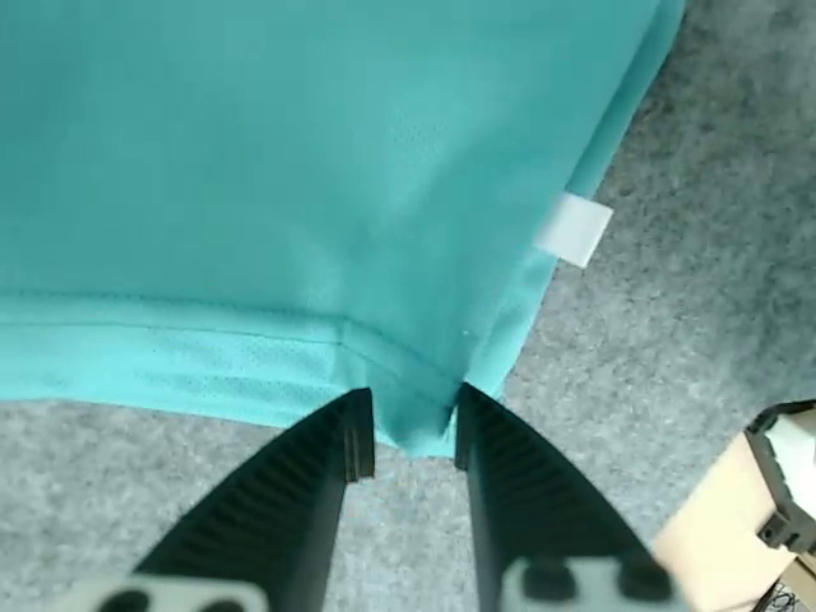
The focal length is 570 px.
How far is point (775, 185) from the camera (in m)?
0.148
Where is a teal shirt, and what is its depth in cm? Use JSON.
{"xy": [254, 191], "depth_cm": 12.0}
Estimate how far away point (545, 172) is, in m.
0.124
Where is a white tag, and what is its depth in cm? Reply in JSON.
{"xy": [573, 232], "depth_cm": 13.0}
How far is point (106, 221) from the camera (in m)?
0.119
